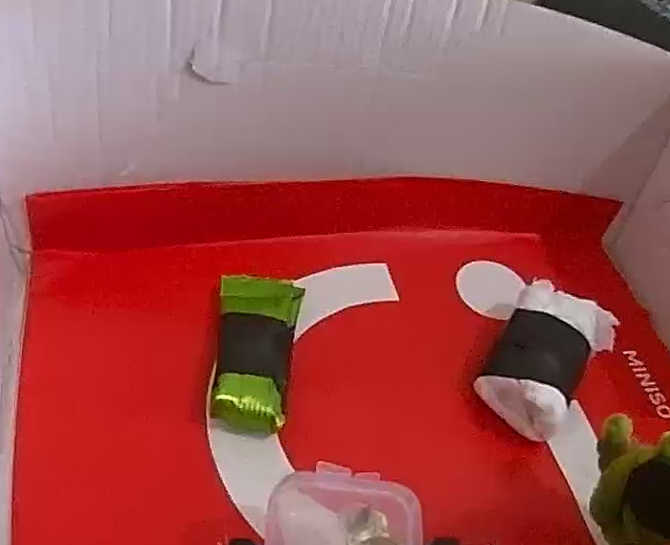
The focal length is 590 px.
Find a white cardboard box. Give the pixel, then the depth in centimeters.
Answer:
[245, 59], 18.6 centimeters

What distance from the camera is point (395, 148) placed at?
223mm

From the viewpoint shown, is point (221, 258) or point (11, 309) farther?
point (221, 258)

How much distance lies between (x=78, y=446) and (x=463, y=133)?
0.176 m

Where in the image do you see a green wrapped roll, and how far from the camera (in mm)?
(256, 355), 173 mm

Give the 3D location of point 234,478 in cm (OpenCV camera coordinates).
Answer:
(-2.8, 5.7, 15.5)

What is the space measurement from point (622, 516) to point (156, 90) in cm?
18.7

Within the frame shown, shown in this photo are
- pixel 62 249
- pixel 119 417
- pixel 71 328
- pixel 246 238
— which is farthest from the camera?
pixel 246 238

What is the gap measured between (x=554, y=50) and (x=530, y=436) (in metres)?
0.145

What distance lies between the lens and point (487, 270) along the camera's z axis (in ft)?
0.793

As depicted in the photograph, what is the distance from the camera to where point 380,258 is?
9.24 inches

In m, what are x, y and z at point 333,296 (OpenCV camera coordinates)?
(-0.001, 0.009, 0.215)

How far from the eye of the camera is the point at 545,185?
0.811 feet

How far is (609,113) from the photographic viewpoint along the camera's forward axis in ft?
0.739

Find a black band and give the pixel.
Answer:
(544, 355)

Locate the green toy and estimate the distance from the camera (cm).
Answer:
(616,518), 13.1 cm

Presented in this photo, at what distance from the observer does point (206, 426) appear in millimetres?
166

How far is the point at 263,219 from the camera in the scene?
0.223 m

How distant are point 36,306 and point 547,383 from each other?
0.579 ft

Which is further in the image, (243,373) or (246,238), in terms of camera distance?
(246,238)

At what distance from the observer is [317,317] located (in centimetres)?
20.6
